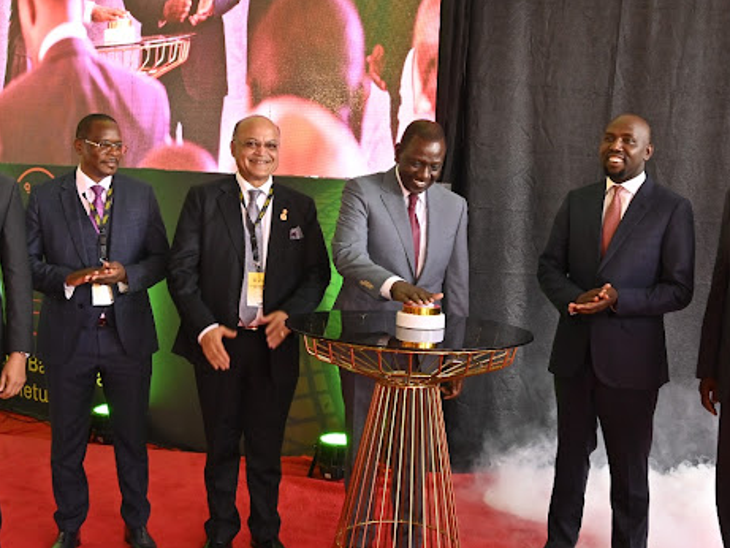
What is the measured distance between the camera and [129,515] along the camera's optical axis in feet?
13.4

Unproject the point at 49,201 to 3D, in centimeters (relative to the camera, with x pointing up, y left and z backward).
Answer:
(30, 133, -392)

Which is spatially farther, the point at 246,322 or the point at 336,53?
the point at 336,53

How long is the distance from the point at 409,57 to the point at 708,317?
8.35 feet

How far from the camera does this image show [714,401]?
3.66 meters

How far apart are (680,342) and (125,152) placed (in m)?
3.66

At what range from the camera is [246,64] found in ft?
18.5

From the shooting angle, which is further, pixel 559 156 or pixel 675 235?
pixel 559 156

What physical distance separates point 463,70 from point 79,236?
2.45 meters

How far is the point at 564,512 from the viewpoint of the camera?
387cm

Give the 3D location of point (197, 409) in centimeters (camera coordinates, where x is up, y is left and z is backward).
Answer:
(-88, 108, -589)

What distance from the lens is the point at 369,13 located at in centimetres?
539

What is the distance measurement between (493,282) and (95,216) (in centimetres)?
237

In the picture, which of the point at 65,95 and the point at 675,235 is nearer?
the point at 675,235

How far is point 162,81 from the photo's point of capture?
5794 mm

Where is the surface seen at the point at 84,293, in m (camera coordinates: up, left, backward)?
(-0.08, 1.17, -3.87)

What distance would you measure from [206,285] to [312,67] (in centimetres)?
214

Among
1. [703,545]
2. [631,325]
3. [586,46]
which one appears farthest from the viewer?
[586,46]

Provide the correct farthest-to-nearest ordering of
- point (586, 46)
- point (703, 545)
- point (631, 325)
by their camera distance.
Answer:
point (586, 46), point (703, 545), point (631, 325)

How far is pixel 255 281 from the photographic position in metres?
3.81

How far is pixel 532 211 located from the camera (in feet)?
17.3

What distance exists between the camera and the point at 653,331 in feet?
11.7

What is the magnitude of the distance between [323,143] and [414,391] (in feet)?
8.70
